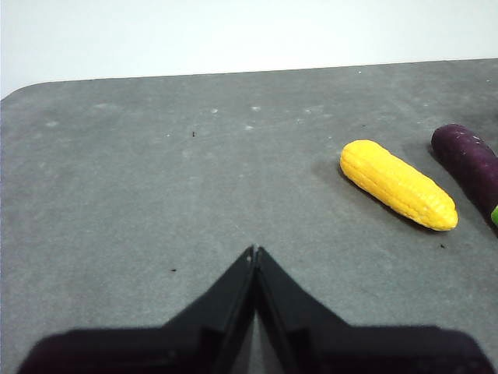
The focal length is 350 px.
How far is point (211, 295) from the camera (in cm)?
9.3
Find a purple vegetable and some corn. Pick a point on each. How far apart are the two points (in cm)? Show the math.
Purple vegetable: pixel (469, 159), depth ~ 35.1 cm
Corn: pixel (398, 185), depth ~ 31.4 cm
Offset across the image ~ 8.9 cm
Depth offset = 35.1 - 31.4 = 3.7 cm
Distance = sqrt(offset across the image**2 + depth offset**2) = sqrt(8.9**2 + 3.7**2) = 9.6 cm
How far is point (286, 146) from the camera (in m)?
0.438
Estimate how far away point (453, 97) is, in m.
0.559
